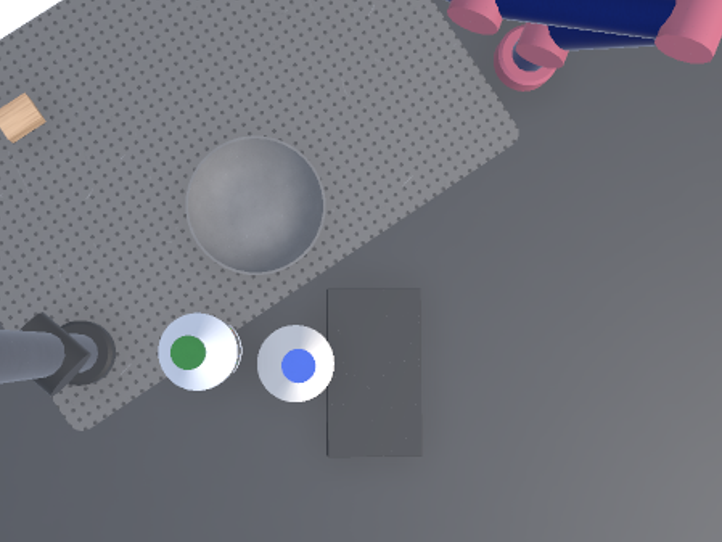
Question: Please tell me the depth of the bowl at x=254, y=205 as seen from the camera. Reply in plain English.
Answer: The z-distance from the camera to the bowl at x=254, y=205 is 1.196 m.

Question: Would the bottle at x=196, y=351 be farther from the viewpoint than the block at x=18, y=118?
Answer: no

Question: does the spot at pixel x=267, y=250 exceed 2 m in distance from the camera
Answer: no

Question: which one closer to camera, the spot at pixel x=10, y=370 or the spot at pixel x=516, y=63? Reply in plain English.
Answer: Comparing the spot at pixel x=10, y=370 and the spot at pixel x=516, y=63, the smaller distance from the camera belongs to the spot at pixel x=10, y=370.

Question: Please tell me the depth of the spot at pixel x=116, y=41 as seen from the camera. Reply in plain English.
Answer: The spot at pixel x=116, y=41 has a depth from the camera of 1.200 m.

